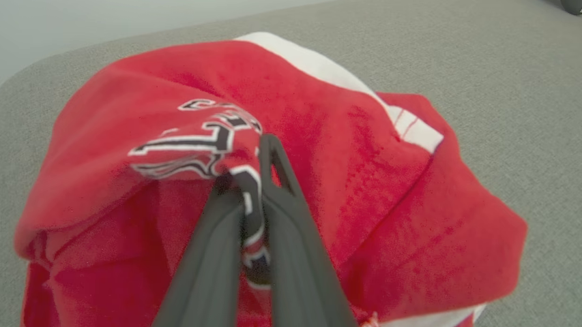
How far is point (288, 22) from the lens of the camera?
0.374 metres

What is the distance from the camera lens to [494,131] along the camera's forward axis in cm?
30.7

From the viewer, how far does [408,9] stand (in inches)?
16.58

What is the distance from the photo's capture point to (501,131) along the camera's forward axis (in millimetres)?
308

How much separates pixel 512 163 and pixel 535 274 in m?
0.094

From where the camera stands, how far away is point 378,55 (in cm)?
34.4

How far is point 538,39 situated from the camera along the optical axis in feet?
1.415

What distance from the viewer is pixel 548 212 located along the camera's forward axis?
0.262m

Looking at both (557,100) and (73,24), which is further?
(73,24)

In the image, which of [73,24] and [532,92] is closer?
[532,92]

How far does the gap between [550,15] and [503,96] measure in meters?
0.252

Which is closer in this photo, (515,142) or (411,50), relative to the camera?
(515,142)

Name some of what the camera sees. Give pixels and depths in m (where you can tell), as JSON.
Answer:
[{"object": "clothing", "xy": [319, 115]}, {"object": "seat", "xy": [551, 129], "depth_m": 0.323}]

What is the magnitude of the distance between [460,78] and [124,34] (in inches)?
21.93

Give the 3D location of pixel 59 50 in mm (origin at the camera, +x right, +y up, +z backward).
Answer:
(-417, 206, -542)

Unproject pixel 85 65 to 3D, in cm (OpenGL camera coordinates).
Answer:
(-21.0, 10.2, -31.4)

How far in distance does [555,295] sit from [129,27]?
678 millimetres

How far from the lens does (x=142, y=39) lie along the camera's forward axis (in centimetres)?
35.7
